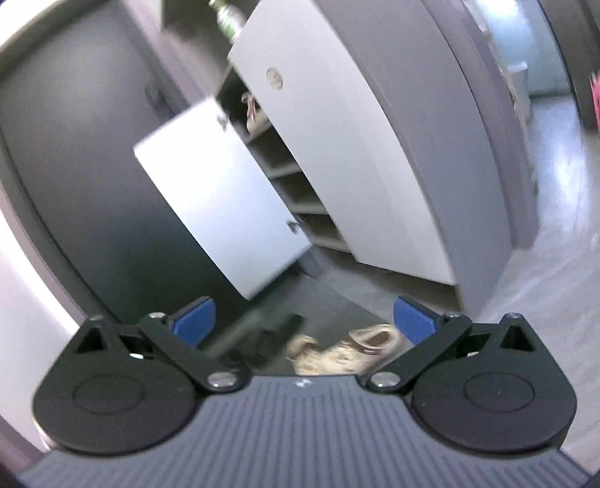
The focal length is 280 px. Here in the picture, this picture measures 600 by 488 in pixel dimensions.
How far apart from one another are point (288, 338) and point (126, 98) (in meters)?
1.331

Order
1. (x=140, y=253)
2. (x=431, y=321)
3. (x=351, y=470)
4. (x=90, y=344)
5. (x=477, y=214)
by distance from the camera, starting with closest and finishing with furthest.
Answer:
(x=351, y=470)
(x=90, y=344)
(x=431, y=321)
(x=477, y=214)
(x=140, y=253)

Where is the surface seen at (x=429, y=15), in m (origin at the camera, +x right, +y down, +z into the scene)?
(0.307, -0.543, 0.475)

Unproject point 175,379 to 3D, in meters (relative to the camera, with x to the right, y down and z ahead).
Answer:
(-0.030, 0.033, 0.053)

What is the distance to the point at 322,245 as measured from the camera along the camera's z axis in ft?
3.942

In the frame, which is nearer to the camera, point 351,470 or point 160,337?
point 351,470

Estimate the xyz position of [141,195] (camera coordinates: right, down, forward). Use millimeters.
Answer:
(-759, -183, 1128)

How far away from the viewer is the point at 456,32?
0.482m

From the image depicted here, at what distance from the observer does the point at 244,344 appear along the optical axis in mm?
1199

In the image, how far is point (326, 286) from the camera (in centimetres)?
124.7

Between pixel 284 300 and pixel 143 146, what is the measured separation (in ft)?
3.105

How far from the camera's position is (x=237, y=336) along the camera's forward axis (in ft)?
4.229

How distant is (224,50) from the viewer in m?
0.984

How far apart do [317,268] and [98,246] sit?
1069 millimetres

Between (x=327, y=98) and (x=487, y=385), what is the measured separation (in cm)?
58.6

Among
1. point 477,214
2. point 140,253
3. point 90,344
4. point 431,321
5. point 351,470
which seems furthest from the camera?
point 140,253

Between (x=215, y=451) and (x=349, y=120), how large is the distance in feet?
1.901

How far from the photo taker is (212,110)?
3.350 ft

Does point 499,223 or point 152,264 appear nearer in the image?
point 499,223

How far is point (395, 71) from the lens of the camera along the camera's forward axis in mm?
442

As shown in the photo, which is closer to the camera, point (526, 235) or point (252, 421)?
point (252, 421)

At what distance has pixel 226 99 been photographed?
993 millimetres

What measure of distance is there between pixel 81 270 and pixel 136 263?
31.2cm
